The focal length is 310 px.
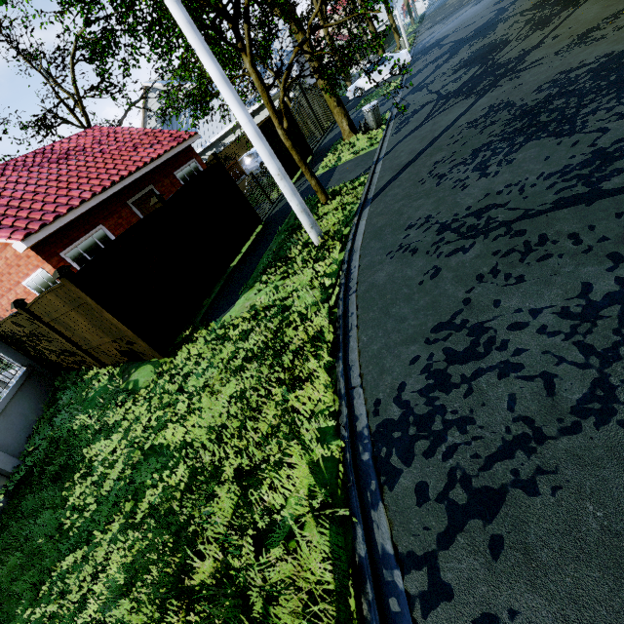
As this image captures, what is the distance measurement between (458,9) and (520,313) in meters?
44.6

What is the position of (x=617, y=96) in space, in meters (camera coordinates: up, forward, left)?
(3.61, 5.21, -5.11)

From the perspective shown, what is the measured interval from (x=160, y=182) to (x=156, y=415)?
41.6 ft

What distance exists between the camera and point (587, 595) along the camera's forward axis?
177cm

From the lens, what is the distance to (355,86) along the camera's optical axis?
21891mm

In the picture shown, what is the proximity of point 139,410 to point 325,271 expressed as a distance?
4.51m

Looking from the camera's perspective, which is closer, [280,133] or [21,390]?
[280,133]

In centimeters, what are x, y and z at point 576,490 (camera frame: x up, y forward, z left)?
(-120, 210, -178)

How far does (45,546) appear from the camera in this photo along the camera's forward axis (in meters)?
4.58

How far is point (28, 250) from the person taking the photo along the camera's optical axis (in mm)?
10047

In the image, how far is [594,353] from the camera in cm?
263

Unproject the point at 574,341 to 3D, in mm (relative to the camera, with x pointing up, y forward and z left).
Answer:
(-265, 2781, -2342)

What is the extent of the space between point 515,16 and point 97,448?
74.7 ft

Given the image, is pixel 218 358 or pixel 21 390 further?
pixel 21 390

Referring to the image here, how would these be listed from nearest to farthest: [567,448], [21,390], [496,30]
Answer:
[567,448]
[21,390]
[496,30]

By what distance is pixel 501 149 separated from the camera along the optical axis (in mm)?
6008

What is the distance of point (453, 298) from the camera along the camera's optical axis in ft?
12.9

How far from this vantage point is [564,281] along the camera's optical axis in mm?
3268

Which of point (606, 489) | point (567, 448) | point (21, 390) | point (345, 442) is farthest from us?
point (21, 390)

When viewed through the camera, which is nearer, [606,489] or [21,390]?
[606,489]

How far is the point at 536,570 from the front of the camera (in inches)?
76.2

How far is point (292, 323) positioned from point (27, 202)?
11.6m

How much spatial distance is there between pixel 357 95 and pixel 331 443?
92.4 ft
